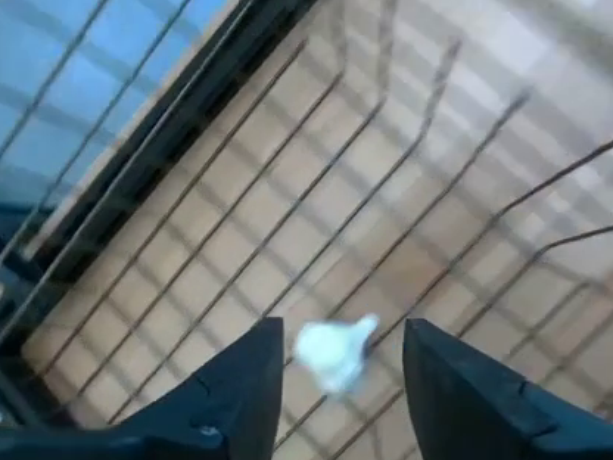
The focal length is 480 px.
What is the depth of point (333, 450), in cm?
24.5
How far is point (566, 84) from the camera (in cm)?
21.3
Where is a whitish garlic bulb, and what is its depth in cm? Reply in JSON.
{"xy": [333, 354], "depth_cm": 22.0}
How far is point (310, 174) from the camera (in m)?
0.24
